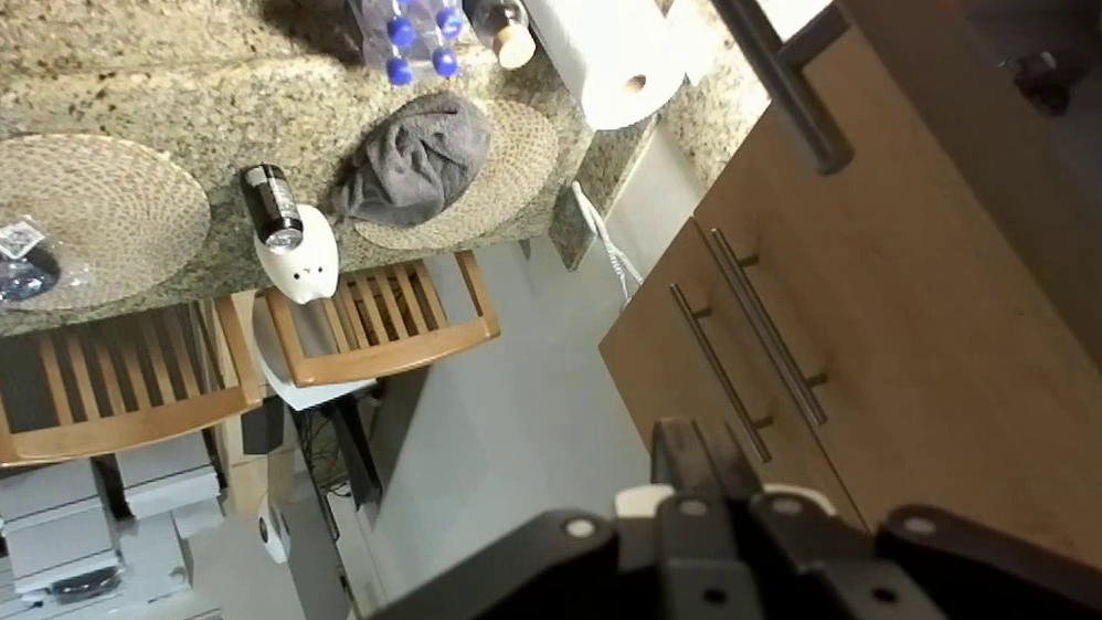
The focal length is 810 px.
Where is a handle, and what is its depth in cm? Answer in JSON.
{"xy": [799, 382], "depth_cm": 69.7}
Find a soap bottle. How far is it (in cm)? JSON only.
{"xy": [510, 53], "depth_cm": 100.8}
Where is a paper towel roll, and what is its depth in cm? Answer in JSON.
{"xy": [604, 40], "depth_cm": 101.5}
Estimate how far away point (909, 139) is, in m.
0.568
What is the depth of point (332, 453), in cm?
327.4
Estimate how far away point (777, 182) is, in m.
0.689
